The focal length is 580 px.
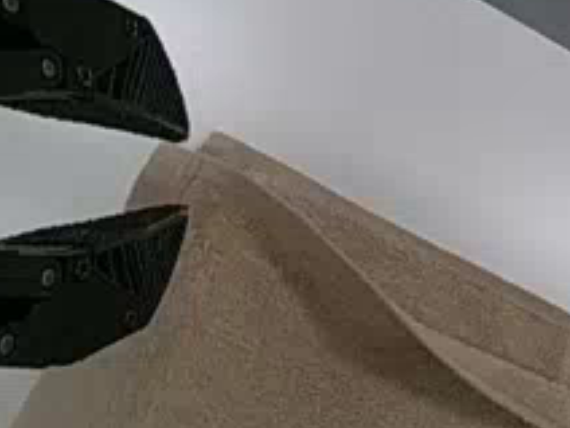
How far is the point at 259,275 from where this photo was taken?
28.2 centimetres

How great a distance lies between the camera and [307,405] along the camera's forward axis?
268 millimetres

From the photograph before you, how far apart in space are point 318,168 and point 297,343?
0.301ft

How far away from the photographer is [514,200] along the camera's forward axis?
329 millimetres

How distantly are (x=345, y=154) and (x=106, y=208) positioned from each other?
0.401 feet

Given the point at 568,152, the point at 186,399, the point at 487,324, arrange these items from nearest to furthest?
the point at 186,399
the point at 487,324
the point at 568,152

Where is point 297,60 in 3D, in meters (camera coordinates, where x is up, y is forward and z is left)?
(0.089, 0.336, -0.008)

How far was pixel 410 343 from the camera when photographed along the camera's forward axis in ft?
0.92

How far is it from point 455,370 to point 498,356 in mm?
29

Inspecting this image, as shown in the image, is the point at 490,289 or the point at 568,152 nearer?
the point at 490,289

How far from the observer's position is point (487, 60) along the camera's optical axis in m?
0.37

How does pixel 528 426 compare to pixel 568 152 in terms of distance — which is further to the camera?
pixel 568 152

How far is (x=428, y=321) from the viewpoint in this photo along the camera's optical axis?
287 millimetres

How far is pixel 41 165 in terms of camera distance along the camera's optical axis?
28.6 cm

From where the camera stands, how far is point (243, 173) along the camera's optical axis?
11.42 inches

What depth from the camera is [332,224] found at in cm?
29.4

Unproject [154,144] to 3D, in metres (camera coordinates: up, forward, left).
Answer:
(0.035, 0.301, 0.063)

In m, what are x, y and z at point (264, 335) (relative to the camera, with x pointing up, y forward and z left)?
(-0.055, 0.274, 0.008)

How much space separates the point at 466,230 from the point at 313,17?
158 millimetres

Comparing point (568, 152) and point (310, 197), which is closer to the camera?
point (310, 197)

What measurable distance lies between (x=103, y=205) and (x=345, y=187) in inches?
4.62

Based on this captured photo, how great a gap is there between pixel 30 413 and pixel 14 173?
4.06 inches

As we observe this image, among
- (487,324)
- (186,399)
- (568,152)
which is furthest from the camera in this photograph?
(568,152)
